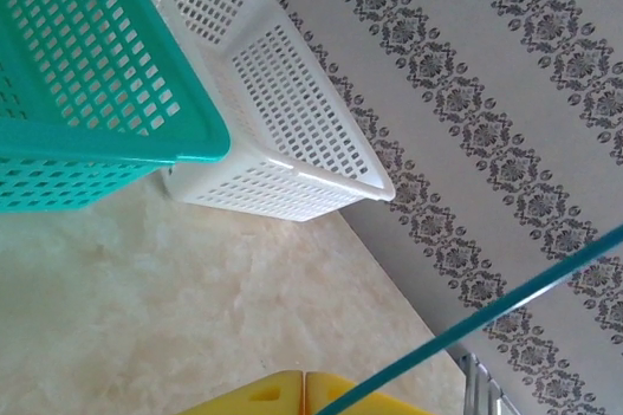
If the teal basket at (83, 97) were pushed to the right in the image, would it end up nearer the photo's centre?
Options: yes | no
yes
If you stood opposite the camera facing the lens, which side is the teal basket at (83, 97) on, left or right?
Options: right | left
right
